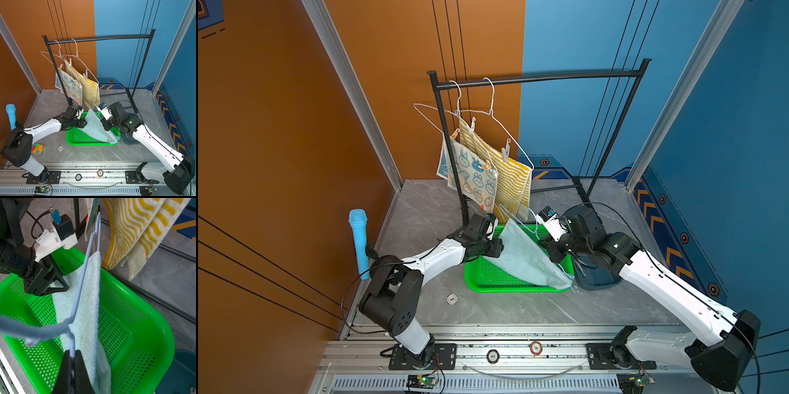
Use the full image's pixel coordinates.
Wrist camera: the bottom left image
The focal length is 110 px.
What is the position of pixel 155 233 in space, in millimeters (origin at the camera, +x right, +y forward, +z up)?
(91, 205, 97)

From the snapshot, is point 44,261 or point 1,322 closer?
point 1,322

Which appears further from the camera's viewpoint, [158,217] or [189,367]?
[189,367]

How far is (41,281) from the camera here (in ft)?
0.630

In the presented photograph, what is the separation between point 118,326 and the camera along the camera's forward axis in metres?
0.336

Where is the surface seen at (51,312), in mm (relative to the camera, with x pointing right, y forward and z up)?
(-146, 321, -47)

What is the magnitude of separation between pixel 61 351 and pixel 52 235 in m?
0.268

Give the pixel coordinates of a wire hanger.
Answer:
[78, 293]

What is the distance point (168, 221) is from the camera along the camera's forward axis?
180 millimetres

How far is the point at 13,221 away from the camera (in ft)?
0.375

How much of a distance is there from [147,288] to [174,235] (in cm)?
24.2

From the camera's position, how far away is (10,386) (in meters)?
0.257

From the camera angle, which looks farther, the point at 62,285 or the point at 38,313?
the point at 38,313

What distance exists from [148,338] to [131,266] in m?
0.171

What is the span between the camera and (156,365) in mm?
232

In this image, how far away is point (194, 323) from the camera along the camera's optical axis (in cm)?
36.3

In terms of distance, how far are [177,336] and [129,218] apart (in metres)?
0.310

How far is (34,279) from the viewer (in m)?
0.181
